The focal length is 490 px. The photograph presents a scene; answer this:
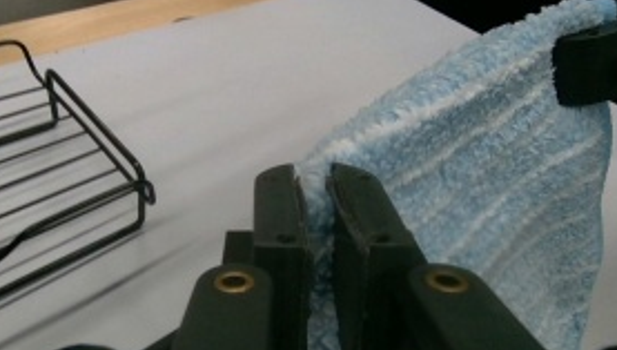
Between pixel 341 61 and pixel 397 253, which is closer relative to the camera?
pixel 397 253

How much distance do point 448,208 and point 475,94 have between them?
3.5 centimetres

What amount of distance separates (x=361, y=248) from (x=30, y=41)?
0.435 m

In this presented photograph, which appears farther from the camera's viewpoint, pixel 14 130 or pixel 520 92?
pixel 14 130

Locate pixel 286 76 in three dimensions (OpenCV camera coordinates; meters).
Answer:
(-0.020, -0.083, 0.413)

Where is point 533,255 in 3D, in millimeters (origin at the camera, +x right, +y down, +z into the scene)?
(74, 27, 166)

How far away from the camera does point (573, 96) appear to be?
16.2 cm

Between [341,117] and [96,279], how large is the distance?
0.222 metres

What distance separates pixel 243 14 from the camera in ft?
1.582

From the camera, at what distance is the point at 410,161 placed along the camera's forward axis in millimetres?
126

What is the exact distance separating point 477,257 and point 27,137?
0.283 meters

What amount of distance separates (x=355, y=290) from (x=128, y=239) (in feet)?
0.688

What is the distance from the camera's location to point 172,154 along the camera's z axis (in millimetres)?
316

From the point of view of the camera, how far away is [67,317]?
0.220 meters

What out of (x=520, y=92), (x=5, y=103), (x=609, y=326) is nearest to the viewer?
(x=520, y=92)

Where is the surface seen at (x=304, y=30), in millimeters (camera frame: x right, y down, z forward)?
(-5, -143, 479)

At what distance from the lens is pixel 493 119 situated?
0.496 feet

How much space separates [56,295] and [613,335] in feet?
0.981

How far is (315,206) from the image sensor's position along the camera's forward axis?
0.328 ft

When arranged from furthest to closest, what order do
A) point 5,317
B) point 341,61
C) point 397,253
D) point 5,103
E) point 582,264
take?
point 341,61, point 5,103, point 5,317, point 582,264, point 397,253

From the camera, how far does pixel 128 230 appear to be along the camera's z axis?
0.262 meters

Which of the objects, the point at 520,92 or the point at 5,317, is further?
the point at 5,317

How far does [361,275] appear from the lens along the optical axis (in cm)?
7.8
